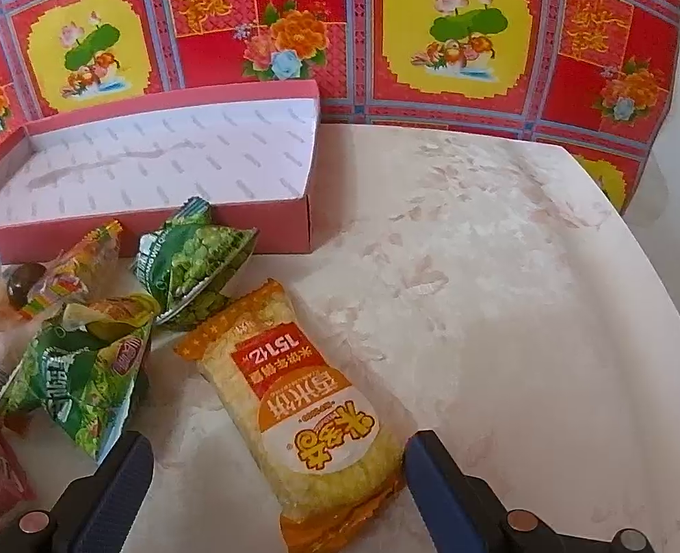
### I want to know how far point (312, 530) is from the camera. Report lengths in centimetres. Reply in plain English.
Relative to the camera, point (312, 530) sits at a depth of 10.3 centimetres.

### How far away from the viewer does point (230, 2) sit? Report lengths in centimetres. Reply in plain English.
The distance between the lens and point (230, 2) is 25.6 centimetres.

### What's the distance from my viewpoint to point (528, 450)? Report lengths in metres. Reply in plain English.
Seen from the camera, point (528, 450) lies at a depth of 0.129 metres.

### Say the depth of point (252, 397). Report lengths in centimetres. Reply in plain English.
Point (252, 397) has a depth from the camera of 12.3 centimetres.

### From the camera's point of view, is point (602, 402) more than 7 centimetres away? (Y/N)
Y

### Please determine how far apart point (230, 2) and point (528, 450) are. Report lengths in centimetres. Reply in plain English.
The distance separating point (230, 2) and point (528, 450) is roughly 32.5 centimetres.

